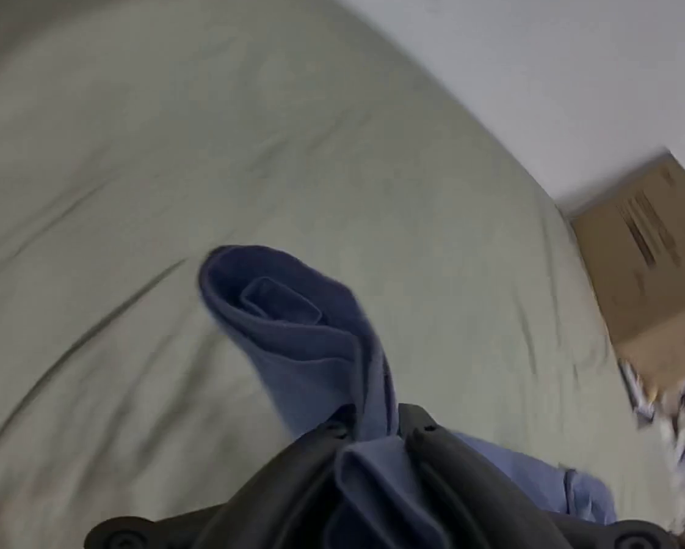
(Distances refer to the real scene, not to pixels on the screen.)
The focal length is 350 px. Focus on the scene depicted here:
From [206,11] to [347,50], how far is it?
32.0 centimetres

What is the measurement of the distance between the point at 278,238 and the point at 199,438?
17.2cm

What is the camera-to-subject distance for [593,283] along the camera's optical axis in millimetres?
920

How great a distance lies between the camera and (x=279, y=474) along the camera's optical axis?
73 millimetres

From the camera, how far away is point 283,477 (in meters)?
0.072

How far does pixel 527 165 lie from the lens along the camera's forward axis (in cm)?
104.8

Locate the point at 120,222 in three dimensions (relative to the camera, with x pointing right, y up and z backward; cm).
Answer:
(-16.0, 3.4, -21.7)

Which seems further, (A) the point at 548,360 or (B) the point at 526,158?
(B) the point at 526,158

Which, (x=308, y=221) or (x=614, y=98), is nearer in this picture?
(x=308, y=221)

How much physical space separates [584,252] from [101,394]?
51.31 inches

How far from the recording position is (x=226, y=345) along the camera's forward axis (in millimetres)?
225

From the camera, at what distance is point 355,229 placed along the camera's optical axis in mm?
360

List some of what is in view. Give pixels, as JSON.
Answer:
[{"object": "cloth", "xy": [300, 332]}]

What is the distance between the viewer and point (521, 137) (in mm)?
979

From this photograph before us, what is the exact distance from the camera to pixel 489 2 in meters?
0.701

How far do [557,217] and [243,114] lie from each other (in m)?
1.079

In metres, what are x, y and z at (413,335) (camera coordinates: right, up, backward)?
(0.069, -0.060, -0.331)

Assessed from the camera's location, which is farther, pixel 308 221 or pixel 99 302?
pixel 308 221
